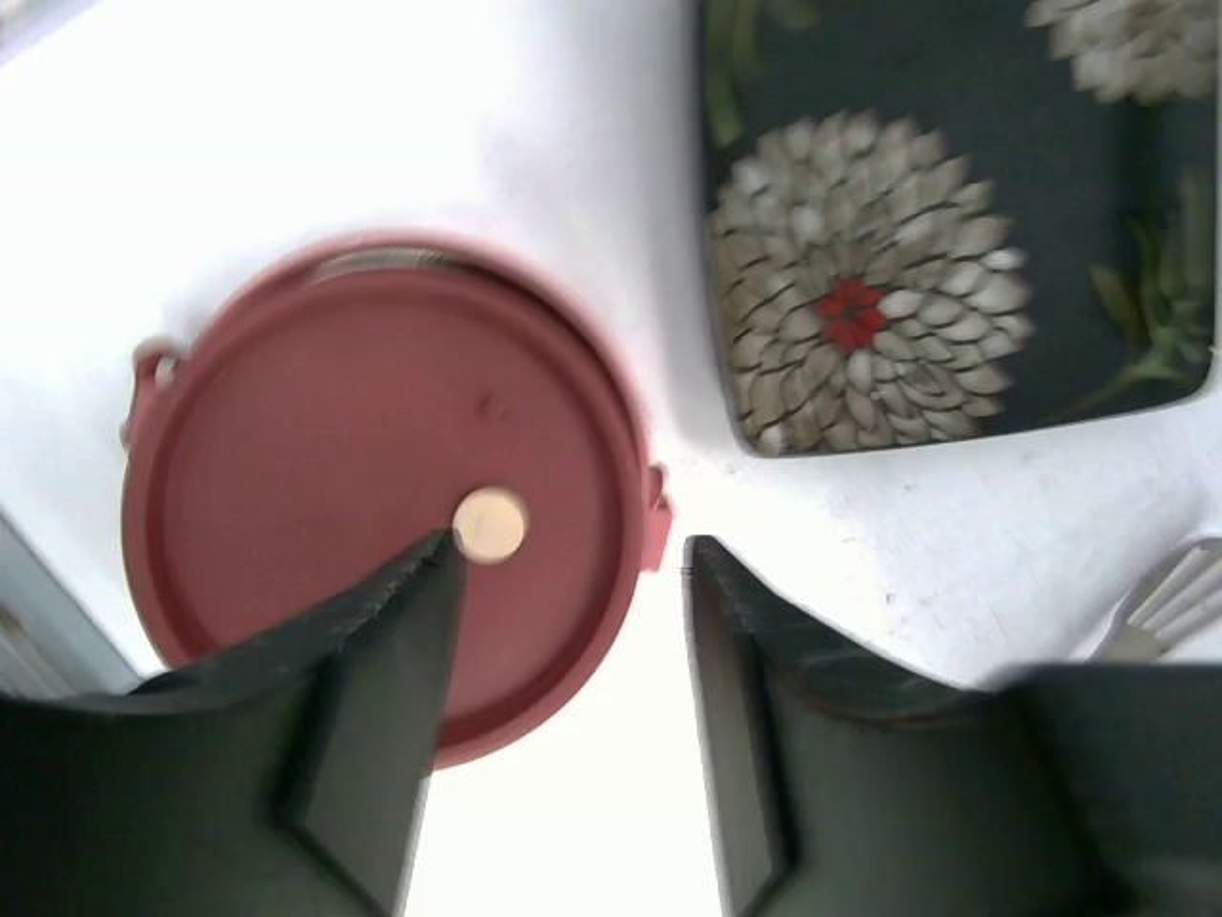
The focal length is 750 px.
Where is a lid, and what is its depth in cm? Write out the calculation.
Pixel: (350, 415)
Edges: (152, 403), (633, 583)
Size in the image = sqrt((633 - 152)^2 + (583 - 403)^2) = 514 px
True size: about 14.8 cm
Depth = focal length * true size / size in the image = 750 * 14.8 / 514 = 21.6 cm
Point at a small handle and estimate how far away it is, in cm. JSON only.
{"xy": [155, 358], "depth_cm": 26.7}
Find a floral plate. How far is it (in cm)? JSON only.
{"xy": [961, 201], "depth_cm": 28.2}
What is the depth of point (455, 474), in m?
0.23
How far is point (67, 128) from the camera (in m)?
0.26
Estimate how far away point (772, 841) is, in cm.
7.2
